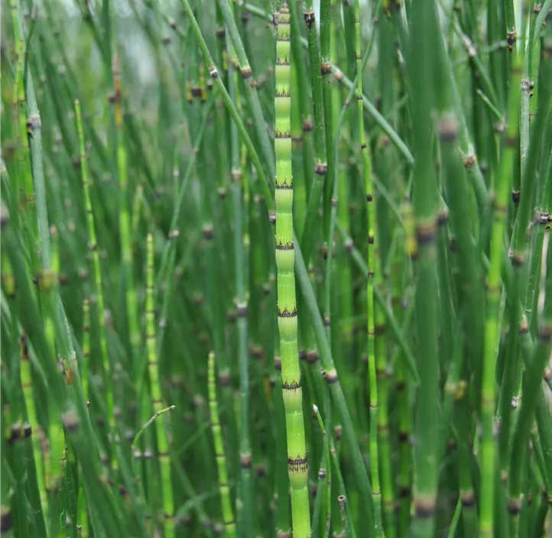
### Now determine: the pale green segment at column 157, row 392 or the bright green stem at column 290, row 288, which is farther from the camera?
The pale green segment, it's more distant.

### the depth at the bamboo-like stalk at column 241, row 310?
Maybe 0.72 m.

### Taking 0.3 m as the threshold, is the surface at column 550, row 176 beyond it from the camera? Return a boolean.
True

### So how far is the bright green stem at column 290, row 288 from the bamboo-like stalk at column 241, row 310?
I'd say 0.20 m.

### How far does the surface at column 258, row 335 sit from the pale green segment at column 157, row 392?
About 0.19 m, straight-line.

### Could you estimate how far the surface at column 427, row 238 is from the camera?
Its depth is about 0.43 m.

### In this image, which is closer: the surface at column 284, row 150 or the surface at column 258, row 335?
Pretty sure it's the surface at column 284, row 150.

### Kindly provide the distance between the surface at column 427, row 238 and the surface at column 550, row 176.
Around 0.17 m, point to point.

